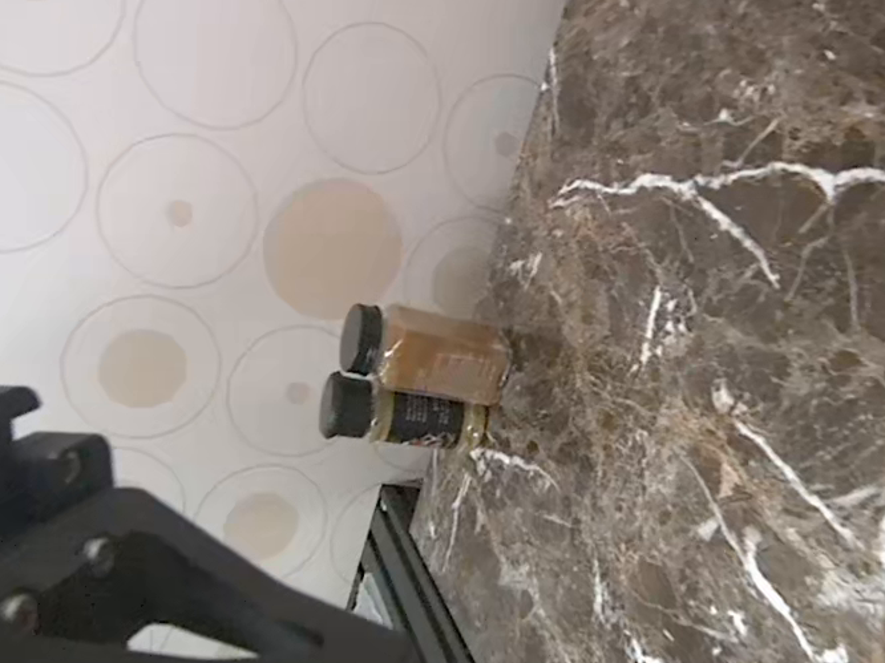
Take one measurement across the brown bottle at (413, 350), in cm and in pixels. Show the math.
True size ≈ 11.0 cm
Opposite edges: (342, 336), (506, 369)
Size in the image = √((506 − 342)² + (369 − 336)²) = 167 px
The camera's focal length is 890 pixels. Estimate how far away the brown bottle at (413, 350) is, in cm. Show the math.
Distance = focal length × true size ÷ size in the image = 890 × 11.0 ÷ 167 = 58.6 cm
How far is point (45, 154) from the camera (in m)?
0.587
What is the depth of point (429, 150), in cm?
69.9
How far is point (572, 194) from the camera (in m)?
0.576
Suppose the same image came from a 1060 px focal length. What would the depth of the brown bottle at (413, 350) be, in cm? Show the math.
Distance = focal length × true size ÷ size in the image = 1060 × 11.0 ÷ 167 = 69.8 cm
